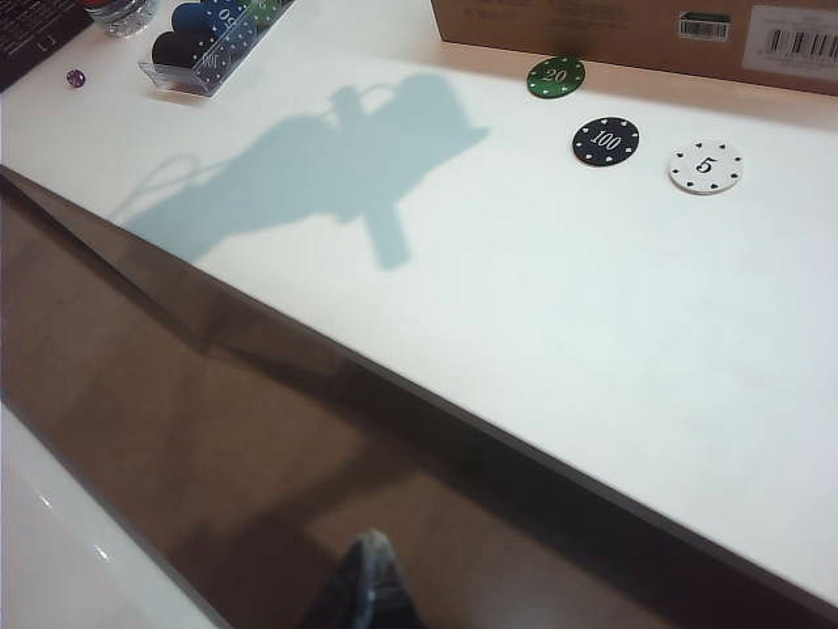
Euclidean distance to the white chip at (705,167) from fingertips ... 31.1 centimeters.
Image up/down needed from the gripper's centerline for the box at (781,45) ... Up.
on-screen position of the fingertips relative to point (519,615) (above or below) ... Above.
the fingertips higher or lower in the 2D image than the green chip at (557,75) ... Lower.
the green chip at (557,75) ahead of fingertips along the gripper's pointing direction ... 36.8 centimeters.
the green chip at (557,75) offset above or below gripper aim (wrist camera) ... 0.7 centimeters up.
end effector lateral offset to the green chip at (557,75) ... 9.0 centimeters to the right.
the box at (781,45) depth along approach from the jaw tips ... 30.0 centimeters.
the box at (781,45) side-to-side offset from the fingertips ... 19.8 centimeters to the right.
